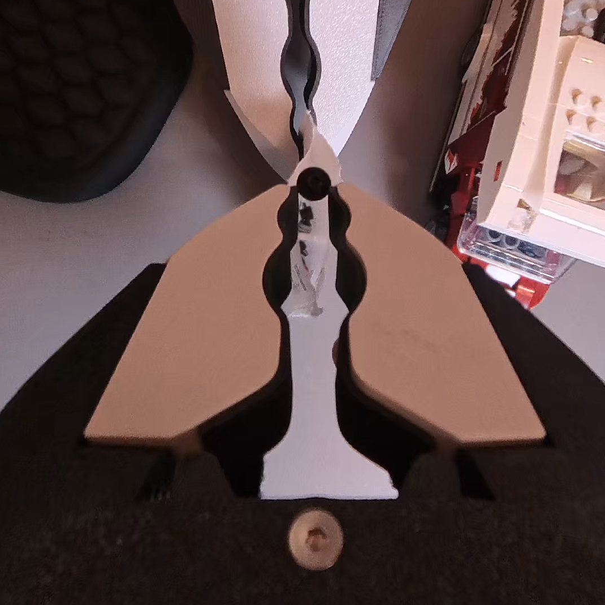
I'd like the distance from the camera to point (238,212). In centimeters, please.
Maybe 11.0 centimeters.
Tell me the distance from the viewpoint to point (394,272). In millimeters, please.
93 millimeters.
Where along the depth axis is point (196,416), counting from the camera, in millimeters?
I'd say 71 millimeters.
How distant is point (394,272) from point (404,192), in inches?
I get 6.1 inches.
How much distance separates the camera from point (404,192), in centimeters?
It's roughly 23.4 centimeters from the lens.
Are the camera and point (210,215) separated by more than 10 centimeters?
Yep.
